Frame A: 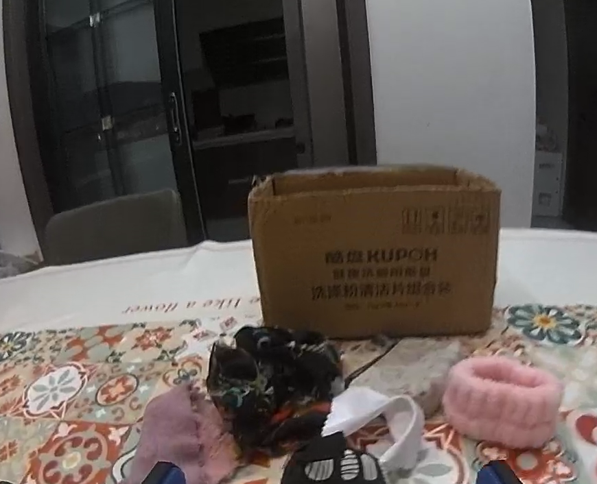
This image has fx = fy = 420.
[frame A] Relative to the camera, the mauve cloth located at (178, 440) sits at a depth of 11 in.
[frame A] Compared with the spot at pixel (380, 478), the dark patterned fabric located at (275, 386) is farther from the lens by 4 in.
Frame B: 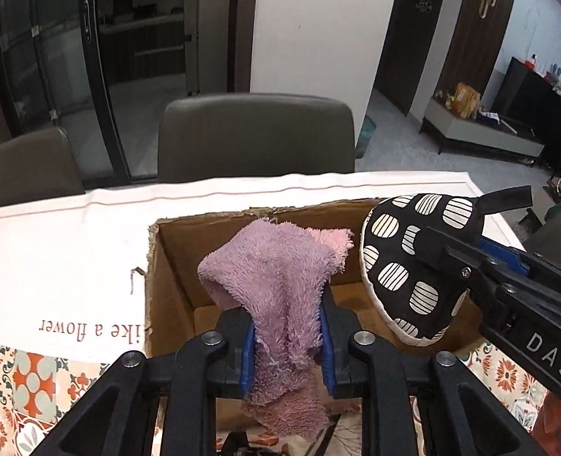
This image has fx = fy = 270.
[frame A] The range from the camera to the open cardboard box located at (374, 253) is 15 in.
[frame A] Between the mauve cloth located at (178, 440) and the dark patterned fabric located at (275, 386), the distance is 4 in.
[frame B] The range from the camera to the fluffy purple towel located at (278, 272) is 4 in.
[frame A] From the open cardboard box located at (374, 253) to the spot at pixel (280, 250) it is 3 in.
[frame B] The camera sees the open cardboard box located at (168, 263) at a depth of 8 in.
